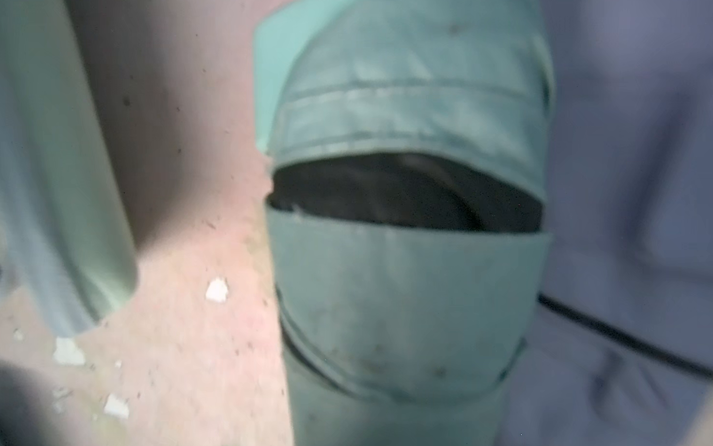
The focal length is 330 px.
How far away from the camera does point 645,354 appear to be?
0.066m

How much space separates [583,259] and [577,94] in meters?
0.032

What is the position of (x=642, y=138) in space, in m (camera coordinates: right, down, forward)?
(0.056, -0.015, 0.063)

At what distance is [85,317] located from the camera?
107 mm

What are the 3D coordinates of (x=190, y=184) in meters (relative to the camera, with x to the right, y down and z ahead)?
(-0.063, -0.013, 0.131)

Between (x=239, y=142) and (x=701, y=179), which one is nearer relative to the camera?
(x=701, y=179)

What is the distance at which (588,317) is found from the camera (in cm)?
6.9

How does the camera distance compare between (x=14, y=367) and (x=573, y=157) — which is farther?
(x=14, y=367)

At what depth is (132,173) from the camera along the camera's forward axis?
0.138 m

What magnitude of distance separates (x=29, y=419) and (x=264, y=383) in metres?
0.161

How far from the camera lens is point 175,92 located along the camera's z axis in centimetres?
12.6

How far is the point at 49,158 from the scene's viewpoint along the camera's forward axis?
0.100 metres

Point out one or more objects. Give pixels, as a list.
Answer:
- mint umbrella [399, 308]

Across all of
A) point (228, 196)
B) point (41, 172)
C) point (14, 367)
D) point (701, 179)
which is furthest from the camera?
point (14, 367)

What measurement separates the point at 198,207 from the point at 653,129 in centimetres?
13.7

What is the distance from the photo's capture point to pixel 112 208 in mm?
114

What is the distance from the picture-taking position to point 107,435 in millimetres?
173

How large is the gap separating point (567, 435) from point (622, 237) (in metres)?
0.049
